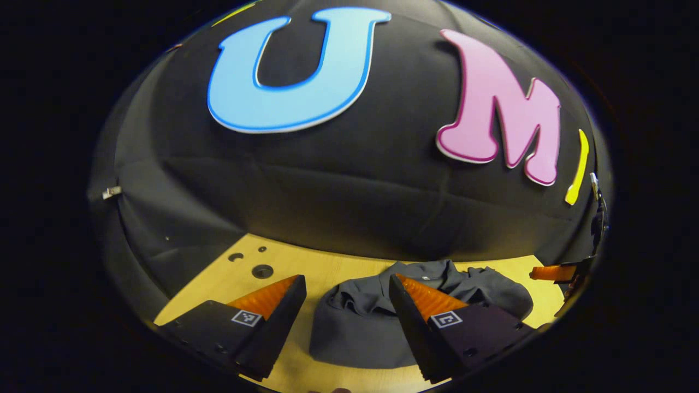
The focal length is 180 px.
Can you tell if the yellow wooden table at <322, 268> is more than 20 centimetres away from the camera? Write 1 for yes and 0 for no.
1
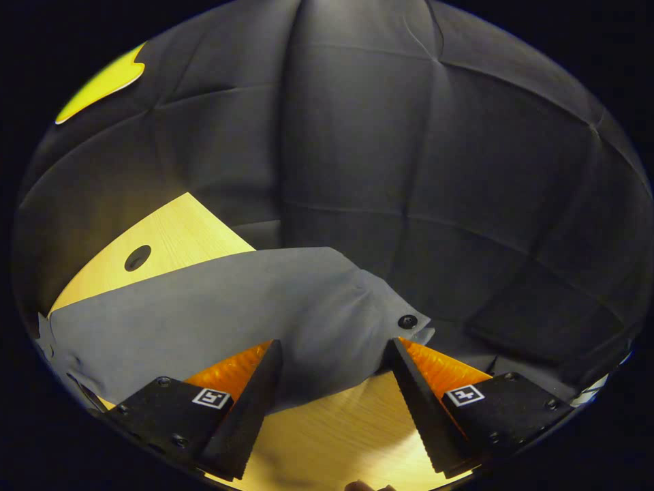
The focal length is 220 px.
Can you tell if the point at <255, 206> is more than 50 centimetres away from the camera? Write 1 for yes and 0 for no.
1
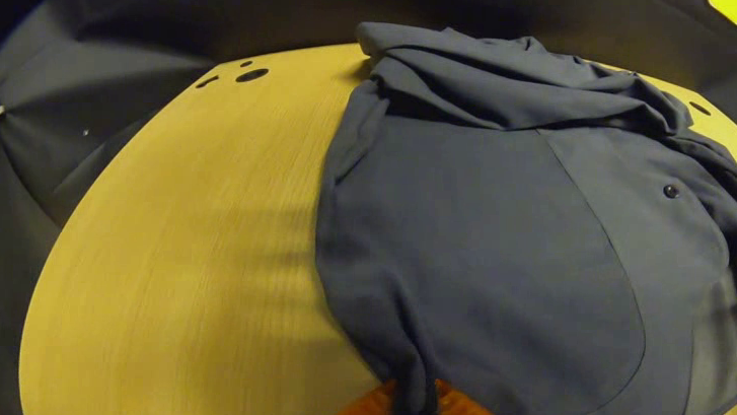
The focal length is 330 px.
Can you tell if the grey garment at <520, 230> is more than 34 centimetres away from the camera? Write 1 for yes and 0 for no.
0
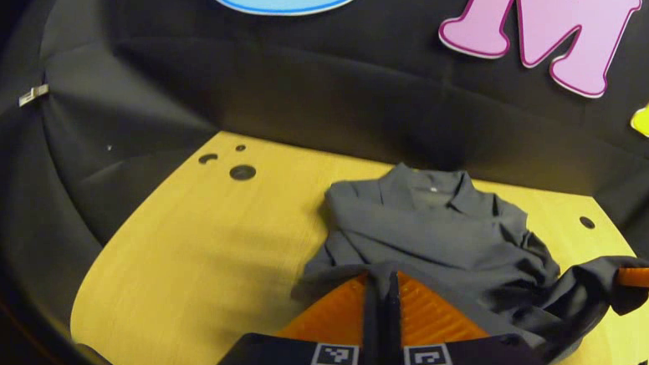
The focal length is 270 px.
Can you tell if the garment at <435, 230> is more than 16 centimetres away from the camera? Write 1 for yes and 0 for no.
1
